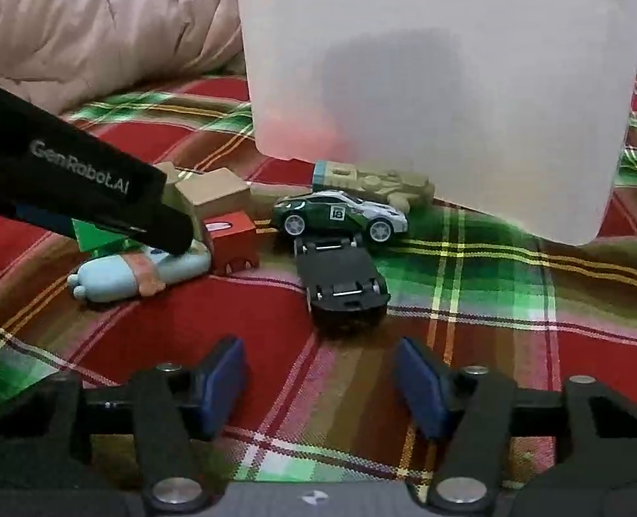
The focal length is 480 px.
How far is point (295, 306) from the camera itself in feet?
0.618

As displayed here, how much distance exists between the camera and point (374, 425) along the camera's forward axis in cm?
13.6

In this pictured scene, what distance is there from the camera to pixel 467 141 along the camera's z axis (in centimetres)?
23.2

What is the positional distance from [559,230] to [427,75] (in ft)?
0.339

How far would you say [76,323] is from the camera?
17.4cm

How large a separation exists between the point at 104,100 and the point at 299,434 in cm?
45.4

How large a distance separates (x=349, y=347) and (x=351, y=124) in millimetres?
151

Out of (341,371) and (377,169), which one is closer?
(341,371)

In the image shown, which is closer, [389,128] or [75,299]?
[75,299]

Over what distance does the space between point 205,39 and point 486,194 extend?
15.73 inches

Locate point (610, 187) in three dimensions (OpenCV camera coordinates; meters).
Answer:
(0.142, -0.033, 0.204)

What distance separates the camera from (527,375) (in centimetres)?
15.1

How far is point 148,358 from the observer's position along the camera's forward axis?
0.527ft

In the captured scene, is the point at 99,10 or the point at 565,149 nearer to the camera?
the point at 565,149

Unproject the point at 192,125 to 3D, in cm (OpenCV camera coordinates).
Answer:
(-10.3, -10.8, 37.7)

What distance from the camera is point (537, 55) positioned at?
0.186 metres

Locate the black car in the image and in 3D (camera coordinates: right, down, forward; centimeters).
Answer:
(342, 280), at (0.9, 0.8, 18.0)

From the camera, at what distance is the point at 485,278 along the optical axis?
7.79 inches
